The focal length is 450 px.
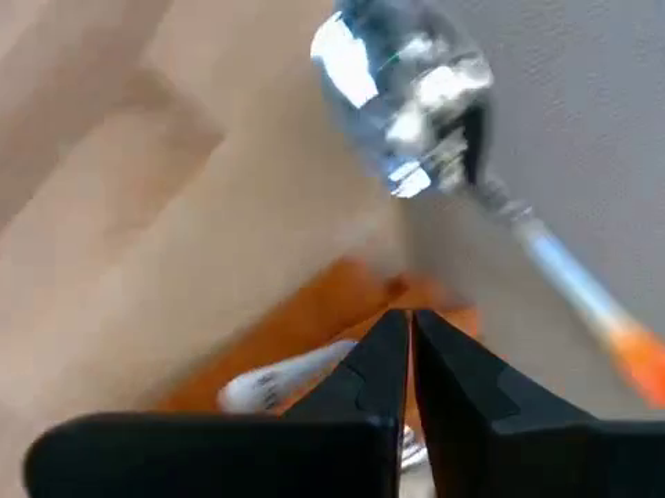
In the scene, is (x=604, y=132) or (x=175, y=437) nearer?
(x=175, y=437)

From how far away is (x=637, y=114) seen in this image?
11.7cm

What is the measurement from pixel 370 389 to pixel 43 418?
0.116 metres

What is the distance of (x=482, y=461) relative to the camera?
59 millimetres

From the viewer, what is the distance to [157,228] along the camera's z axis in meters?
0.119

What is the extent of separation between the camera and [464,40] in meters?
0.108

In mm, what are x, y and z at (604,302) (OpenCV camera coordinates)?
(88, 17, 136)

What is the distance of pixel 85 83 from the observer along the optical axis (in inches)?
4.18

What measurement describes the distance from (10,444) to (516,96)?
0.173 metres

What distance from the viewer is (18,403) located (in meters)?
0.133

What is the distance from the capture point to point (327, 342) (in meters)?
0.129

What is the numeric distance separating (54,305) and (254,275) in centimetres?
5.2

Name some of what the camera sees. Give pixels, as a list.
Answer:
- spoon [478,165]

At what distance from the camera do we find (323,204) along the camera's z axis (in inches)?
4.71

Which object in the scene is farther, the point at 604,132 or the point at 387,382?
the point at 604,132

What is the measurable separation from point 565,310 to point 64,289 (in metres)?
0.145

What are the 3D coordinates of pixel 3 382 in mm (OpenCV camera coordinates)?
(-90, 37, 130)

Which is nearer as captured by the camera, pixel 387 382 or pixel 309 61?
pixel 387 382
